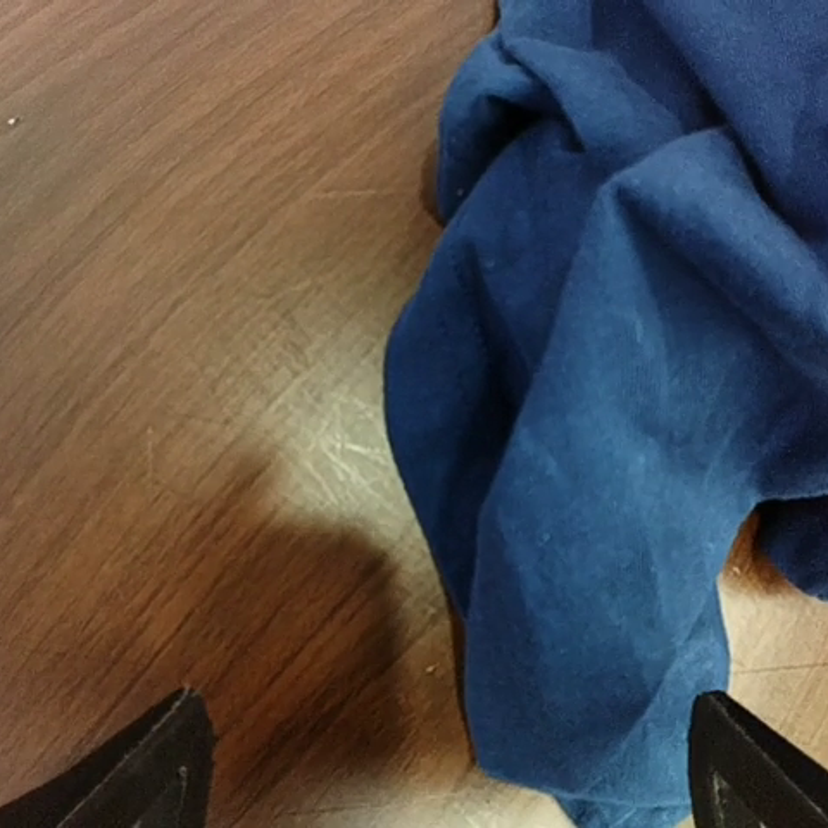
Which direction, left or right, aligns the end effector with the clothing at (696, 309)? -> Right
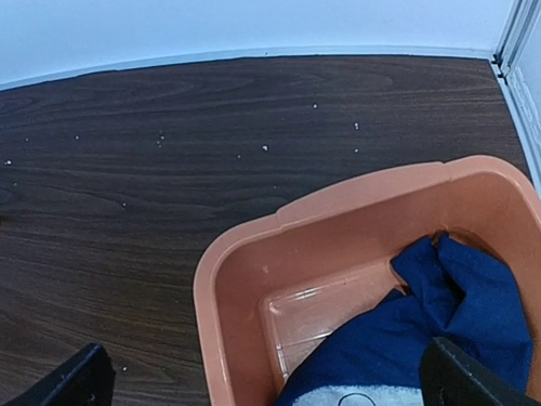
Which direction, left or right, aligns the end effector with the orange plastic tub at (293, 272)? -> Right
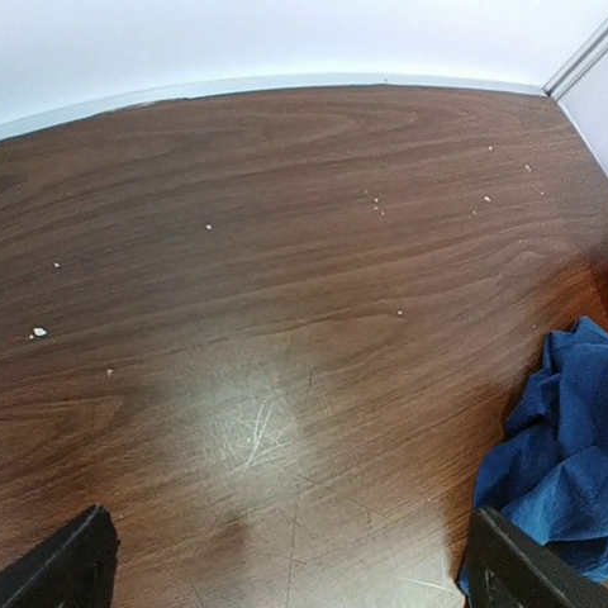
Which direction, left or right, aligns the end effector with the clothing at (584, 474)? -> Right
